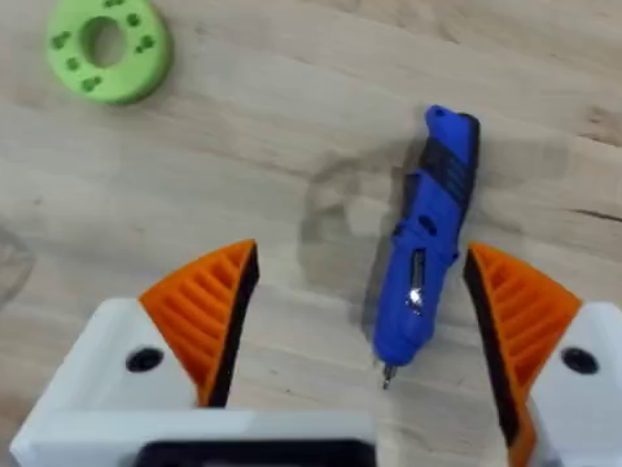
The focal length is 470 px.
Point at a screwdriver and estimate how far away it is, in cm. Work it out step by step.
Location: (428, 247)
Edge pixels: (390, 379), (458, 113)
Size in pixels = sqrt((458 - 390)^2 + (379 - 113)^2) = 275 px
Physical size ≈ 22.7 cm
Depth = focal length * physical size / size in pixels = 470 * 22.7 / 275 = 38.8 cm
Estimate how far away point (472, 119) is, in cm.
35.6
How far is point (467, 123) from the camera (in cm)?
35.4
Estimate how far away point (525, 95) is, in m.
0.384
